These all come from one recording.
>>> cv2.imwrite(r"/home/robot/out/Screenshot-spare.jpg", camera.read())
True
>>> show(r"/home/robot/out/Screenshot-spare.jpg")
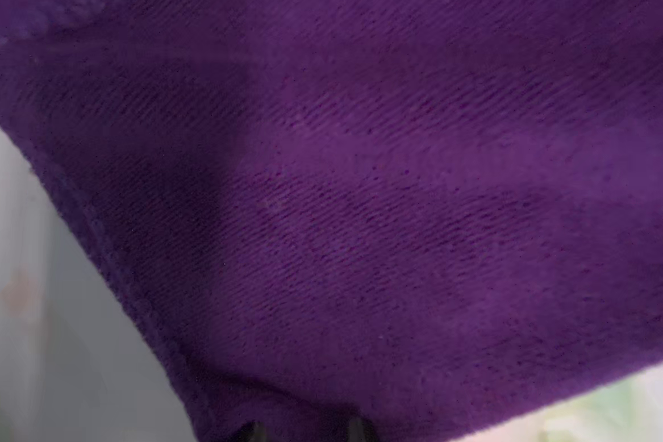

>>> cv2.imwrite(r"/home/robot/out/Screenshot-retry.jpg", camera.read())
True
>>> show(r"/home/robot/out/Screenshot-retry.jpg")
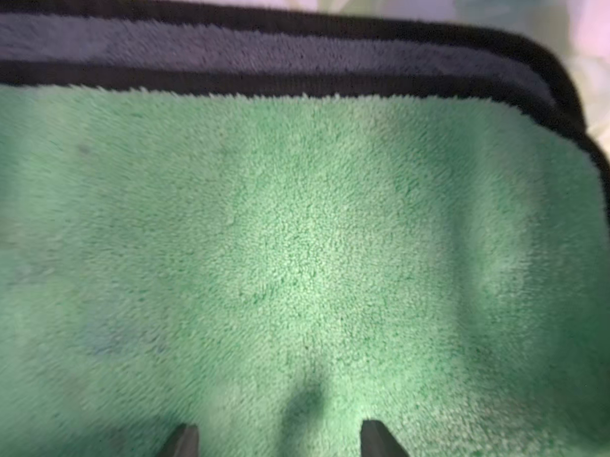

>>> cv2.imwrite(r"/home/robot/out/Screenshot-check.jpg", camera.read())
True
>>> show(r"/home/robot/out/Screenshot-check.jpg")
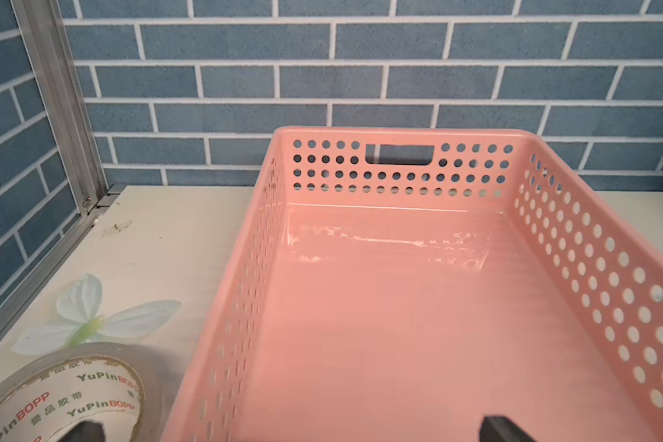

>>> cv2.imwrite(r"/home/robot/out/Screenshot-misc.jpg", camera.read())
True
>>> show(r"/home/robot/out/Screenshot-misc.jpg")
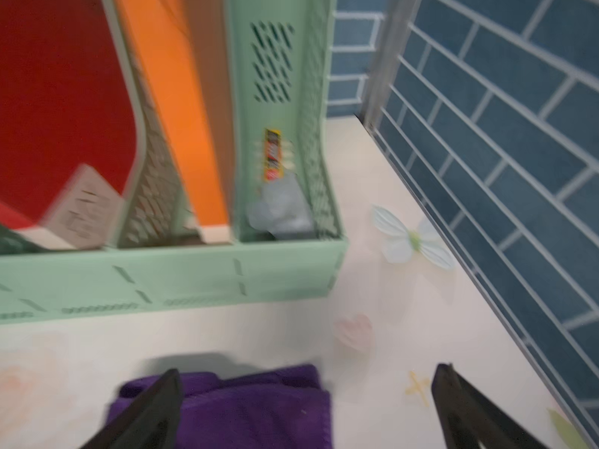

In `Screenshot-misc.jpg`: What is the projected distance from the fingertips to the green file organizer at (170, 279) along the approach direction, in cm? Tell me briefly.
Close to 9.8 centimeters.

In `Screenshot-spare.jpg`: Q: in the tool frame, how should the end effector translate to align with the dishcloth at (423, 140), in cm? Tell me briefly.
2.3 centimeters right and 6.3 centimeters up, roughly.

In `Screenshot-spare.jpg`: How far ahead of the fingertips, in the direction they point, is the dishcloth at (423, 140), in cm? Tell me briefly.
That'd be 1.3 centimeters.

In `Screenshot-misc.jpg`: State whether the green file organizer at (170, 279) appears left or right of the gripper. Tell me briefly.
Left for the green file organizer at (170, 279).

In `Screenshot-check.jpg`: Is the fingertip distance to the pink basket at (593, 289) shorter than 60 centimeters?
Yep.

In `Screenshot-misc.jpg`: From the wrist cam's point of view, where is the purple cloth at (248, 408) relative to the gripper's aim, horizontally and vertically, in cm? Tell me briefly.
Move the gripper 3.9 centimeters left and 10.8 centimeters down.

